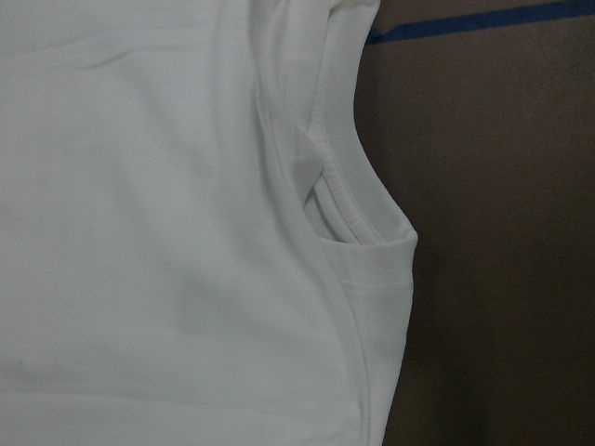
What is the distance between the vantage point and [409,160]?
234mm

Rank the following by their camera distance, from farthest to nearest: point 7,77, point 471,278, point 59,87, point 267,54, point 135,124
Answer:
1. point 7,77
2. point 59,87
3. point 135,124
4. point 267,54
5. point 471,278

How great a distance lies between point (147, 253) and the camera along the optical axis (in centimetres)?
26.9

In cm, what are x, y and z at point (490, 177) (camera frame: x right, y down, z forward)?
(9.8, -2.3, 21.9)

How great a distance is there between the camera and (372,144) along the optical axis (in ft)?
0.793

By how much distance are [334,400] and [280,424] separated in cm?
3.2

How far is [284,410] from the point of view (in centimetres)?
22.7

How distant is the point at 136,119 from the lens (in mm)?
291

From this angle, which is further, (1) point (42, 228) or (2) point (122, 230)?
(1) point (42, 228)

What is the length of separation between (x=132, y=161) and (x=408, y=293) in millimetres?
195

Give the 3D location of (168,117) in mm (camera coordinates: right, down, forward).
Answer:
(-85, -68, 282)

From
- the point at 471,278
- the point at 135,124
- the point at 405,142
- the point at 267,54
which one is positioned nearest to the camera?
the point at 471,278

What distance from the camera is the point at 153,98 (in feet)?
0.952

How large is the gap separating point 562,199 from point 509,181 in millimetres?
25

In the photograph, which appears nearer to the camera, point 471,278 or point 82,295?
point 471,278

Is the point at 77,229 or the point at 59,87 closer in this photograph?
the point at 77,229

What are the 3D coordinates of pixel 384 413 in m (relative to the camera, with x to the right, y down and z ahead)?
(0.042, 0.094, 0.211)

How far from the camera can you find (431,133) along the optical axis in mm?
232

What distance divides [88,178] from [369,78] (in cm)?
19.8

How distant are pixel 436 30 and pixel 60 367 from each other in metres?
0.305

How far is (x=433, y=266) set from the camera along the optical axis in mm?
220

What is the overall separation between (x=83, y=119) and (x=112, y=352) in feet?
0.539

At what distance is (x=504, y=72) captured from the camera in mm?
226
